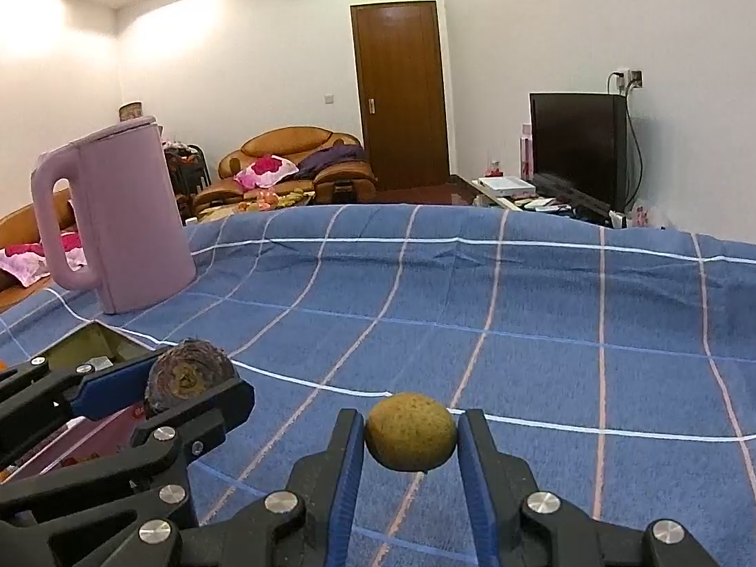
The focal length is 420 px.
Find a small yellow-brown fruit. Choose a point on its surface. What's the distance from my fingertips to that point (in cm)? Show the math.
Where the fingertips would meet: at (410, 428), depth ≈ 12.9 cm
Small yellow-brown fruit: at (411, 432), depth ≈ 11.4 cm
Forward = object depth - fingertip depth = 11.4 - 12.9 = -1.5 cm
Right of the fingertips ≈ 0.0 cm
Down from the fingertips ≈ -0.3 cm
Straight-line distance = √(forward² + right² + down²) = √((-1.5)² + 0.0² + (-0.3)²) = 1.5 cm
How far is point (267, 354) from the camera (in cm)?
31.2
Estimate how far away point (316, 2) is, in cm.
333.2
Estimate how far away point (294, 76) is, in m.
3.649
